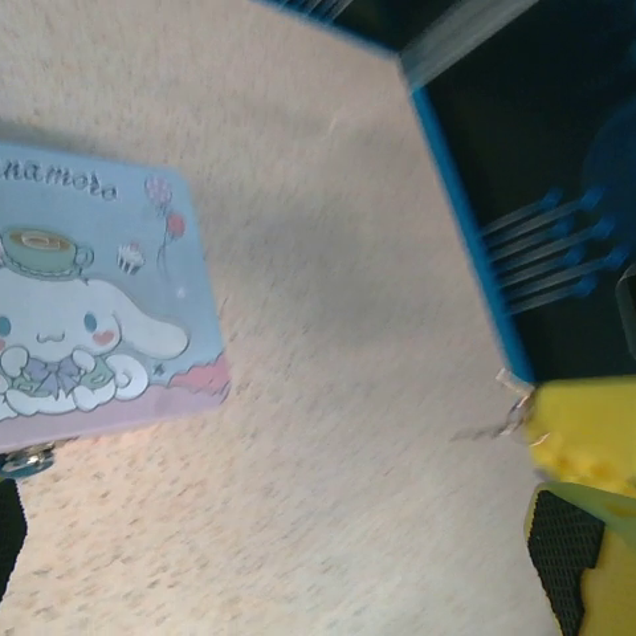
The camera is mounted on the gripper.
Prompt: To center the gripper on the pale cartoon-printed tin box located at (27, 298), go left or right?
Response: Left.

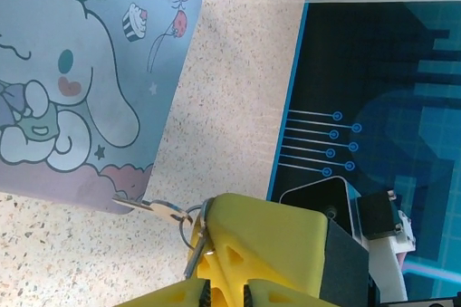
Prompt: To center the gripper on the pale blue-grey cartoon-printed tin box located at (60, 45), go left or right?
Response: Left.

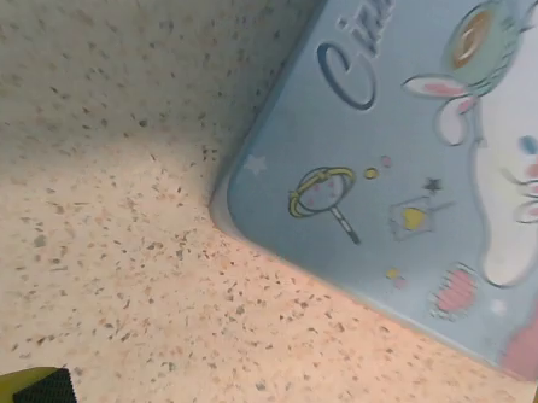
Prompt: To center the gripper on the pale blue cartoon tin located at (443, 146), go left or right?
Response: Right.

